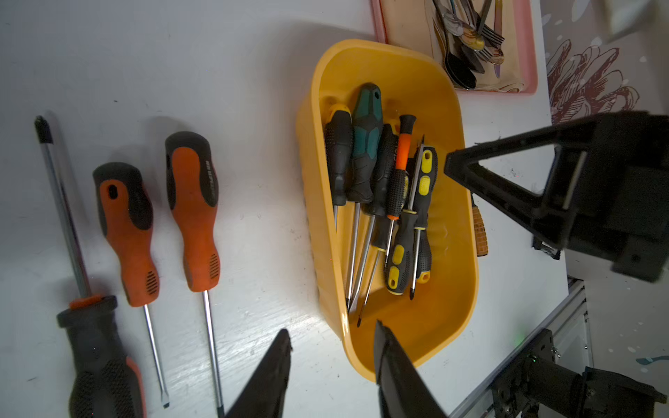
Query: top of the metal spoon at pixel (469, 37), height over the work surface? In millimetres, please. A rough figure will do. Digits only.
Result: 22
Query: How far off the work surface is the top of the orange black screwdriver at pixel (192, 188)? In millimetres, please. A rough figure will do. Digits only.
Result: 30
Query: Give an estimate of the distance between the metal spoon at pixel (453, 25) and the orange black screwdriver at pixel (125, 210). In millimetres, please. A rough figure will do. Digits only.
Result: 403
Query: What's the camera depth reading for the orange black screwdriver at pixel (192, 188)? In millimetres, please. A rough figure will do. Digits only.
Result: 148
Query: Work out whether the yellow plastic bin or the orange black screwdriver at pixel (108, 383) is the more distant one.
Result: yellow plastic bin
